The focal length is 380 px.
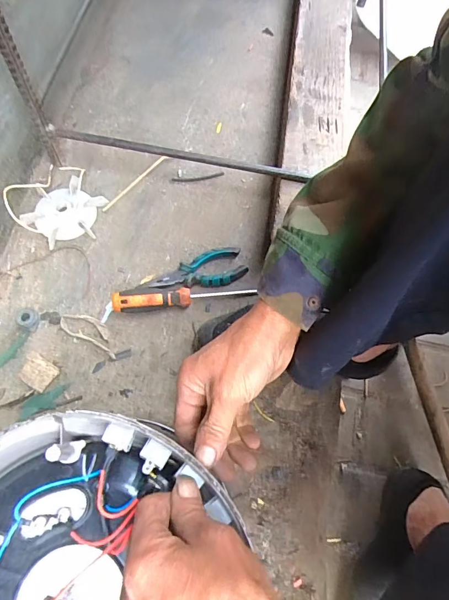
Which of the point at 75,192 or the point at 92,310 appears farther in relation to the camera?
the point at 75,192

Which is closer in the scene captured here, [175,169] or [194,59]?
[175,169]

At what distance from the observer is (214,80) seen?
0.748 metres

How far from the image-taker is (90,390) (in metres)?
0.494

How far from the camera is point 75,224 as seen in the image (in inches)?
22.75

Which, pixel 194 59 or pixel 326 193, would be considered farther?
pixel 194 59

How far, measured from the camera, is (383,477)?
0.653m

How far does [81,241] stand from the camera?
0.584 metres

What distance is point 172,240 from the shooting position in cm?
58.9

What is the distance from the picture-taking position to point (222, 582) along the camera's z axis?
0.201m

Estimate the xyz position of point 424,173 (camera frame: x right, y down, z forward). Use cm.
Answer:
(13.0, -8.2, 24.4)

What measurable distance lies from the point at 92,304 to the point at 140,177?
0.243 m

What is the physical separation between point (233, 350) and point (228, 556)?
5.29 inches

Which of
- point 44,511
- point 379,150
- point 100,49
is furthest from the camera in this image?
point 100,49

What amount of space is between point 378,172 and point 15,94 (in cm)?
51.9

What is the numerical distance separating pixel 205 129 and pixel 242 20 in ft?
1.157

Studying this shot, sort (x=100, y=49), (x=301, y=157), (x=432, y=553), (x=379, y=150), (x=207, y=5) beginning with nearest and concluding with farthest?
(x=379, y=150) → (x=432, y=553) → (x=301, y=157) → (x=100, y=49) → (x=207, y=5)

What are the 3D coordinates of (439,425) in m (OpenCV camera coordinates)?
(0.375, 0.218, 0.654)

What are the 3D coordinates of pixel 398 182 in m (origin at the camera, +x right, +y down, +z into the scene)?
(0.121, -0.082, 0.262)

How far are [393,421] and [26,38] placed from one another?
34.34 inches

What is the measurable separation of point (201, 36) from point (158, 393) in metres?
0.761

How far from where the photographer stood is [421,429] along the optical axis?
68.7 centimetres

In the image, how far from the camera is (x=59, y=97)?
64.8 centimetres
